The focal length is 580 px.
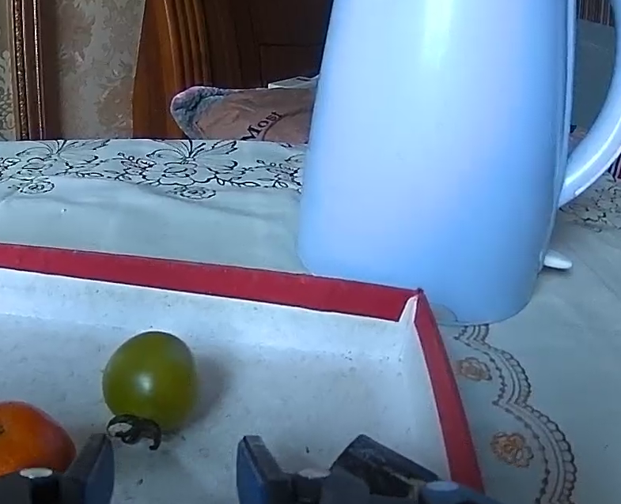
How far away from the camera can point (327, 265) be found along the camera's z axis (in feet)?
1.069

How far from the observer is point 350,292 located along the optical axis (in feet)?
0.808

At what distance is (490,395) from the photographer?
0.246 m

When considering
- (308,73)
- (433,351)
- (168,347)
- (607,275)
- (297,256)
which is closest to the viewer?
(168,347)

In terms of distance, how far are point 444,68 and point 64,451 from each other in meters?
0.232

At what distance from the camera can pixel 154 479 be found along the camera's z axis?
17.5 centimetres

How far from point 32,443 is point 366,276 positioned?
205mm

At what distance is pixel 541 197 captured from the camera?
303 millimetres

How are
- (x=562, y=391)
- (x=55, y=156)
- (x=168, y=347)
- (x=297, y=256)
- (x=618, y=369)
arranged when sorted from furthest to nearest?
(x=55, y=156)
(x=297, y=256)
(x=618, y=369)
(x=562, y=391)
(x=168, y=347)

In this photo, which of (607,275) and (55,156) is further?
(55,156)

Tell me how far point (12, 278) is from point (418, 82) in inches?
8.35

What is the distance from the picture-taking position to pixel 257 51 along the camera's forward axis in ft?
4.085

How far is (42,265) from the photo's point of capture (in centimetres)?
24.2

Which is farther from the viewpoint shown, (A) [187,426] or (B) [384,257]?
(B) [384,257]

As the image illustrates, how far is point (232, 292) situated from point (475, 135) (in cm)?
14.0

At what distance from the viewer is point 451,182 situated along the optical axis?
286mm

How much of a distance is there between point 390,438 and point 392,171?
13.6cm

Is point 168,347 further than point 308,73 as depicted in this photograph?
No

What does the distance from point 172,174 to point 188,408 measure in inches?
11.95

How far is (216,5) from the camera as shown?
1.134 meters

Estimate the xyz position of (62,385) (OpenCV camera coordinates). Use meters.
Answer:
(-0.095, 0.052, 0.208)

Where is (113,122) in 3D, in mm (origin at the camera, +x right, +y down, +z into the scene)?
(-399, -277, 1158)

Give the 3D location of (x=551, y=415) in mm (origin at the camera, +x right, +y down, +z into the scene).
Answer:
(110, 68, 239)
